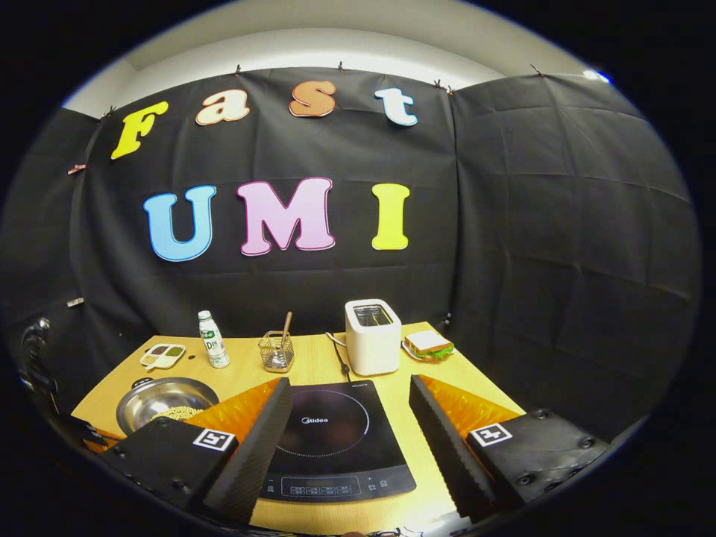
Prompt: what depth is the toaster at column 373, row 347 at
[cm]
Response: 55.5 cm

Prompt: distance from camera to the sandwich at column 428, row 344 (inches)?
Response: 25.3 in

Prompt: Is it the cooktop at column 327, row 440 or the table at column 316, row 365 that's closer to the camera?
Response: the cooktop

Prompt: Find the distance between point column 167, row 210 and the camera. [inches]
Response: 27.1 in

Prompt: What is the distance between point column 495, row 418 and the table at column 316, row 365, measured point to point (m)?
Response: 0.655 m

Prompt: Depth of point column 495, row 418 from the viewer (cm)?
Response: 7.4 cm

